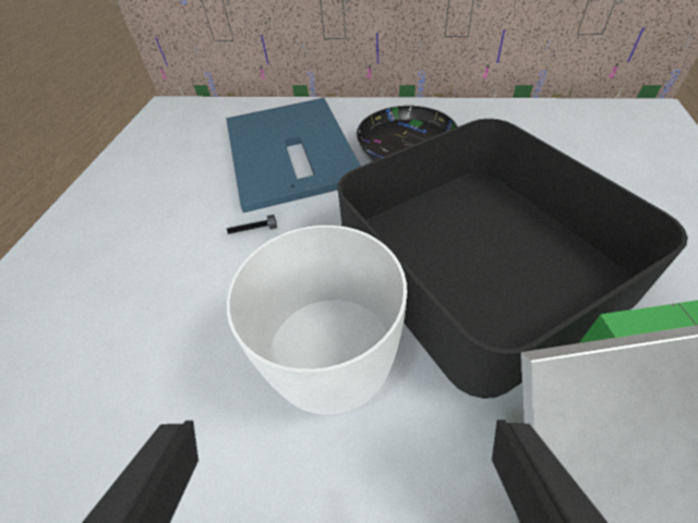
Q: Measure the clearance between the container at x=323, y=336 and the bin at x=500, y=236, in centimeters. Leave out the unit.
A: 1
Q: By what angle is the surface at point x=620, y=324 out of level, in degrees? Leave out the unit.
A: 0
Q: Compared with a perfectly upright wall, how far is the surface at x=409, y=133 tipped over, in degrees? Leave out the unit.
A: 90
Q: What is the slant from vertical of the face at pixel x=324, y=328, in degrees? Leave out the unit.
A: 90
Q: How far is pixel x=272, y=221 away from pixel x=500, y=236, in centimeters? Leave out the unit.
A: 22
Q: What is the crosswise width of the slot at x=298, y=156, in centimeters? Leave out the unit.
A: 2
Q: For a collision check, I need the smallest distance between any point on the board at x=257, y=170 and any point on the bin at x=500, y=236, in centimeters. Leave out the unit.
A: 5
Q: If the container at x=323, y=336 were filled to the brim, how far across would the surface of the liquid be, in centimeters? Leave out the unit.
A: 11
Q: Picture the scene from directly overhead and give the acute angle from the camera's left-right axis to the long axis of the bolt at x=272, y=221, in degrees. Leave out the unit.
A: 13
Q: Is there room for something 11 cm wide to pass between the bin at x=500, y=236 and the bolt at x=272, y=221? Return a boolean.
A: False
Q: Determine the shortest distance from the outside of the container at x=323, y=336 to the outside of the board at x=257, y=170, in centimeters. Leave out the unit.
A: 14
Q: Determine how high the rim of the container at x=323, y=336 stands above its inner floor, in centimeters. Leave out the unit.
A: 8
